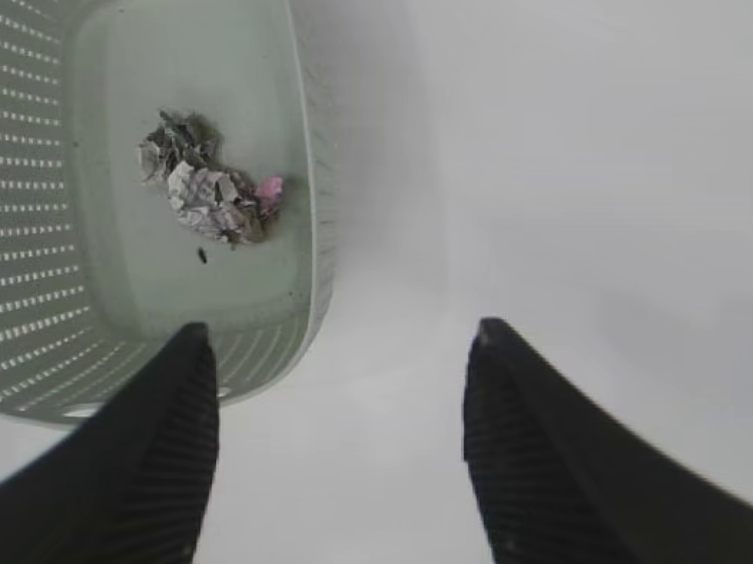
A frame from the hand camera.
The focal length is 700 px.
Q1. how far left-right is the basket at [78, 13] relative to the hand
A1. left: 0.127m

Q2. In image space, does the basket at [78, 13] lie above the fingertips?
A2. yes

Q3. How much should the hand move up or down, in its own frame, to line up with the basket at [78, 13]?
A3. up: 0.007m

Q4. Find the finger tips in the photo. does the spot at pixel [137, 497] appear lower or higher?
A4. lower

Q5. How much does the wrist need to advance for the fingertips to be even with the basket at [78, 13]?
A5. approximately 0.271m

